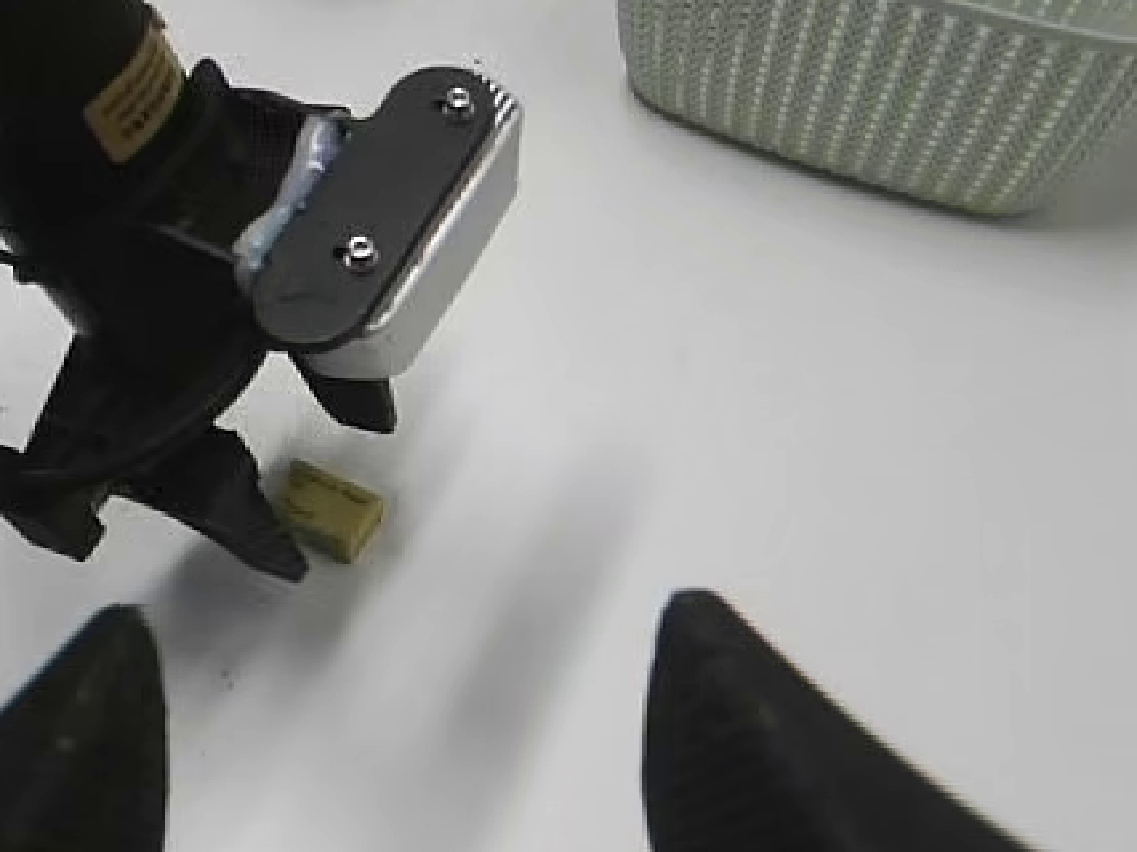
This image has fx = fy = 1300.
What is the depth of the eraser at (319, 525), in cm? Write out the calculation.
True size ≈ 2.4 cm
Edges: (309, 551), (340, 478)
Size in pixels = sqrt((340 - 309)^2 + (551 - 478)^2) = 79 px
Distance from the camera = focal length * true size / size in pixels = 1300 * 2.4 / 79 = 39.5 cm
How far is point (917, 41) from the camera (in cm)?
43.3
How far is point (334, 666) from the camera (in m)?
0.367
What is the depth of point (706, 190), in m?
0.495
